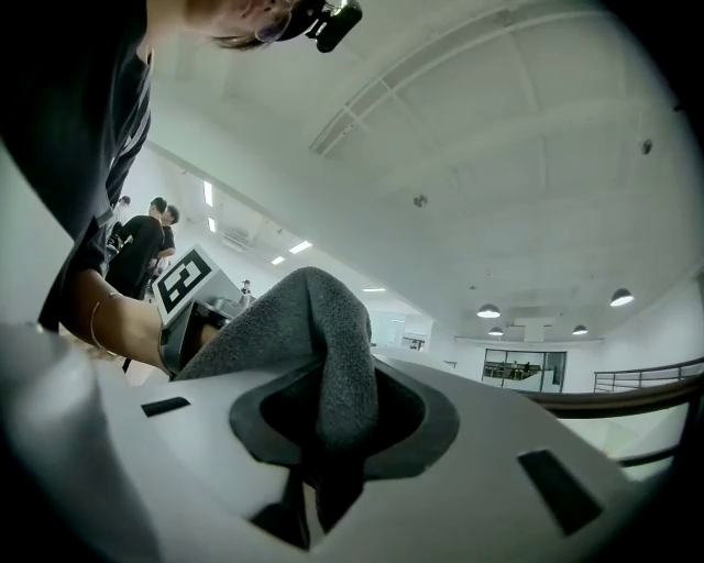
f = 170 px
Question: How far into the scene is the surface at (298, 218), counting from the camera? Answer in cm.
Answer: 218.3 cm from the camera.

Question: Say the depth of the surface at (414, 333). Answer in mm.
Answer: Roughly 5344 mm.

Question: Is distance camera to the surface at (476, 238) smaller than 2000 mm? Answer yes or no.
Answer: No.

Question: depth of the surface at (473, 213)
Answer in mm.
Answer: It's roughly 2523 mm from the lens.

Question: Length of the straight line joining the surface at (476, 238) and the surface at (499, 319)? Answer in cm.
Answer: roughly 398.5 cm

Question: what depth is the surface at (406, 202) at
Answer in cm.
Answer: The camera is 284.9 cm from the surface at (406, 202).

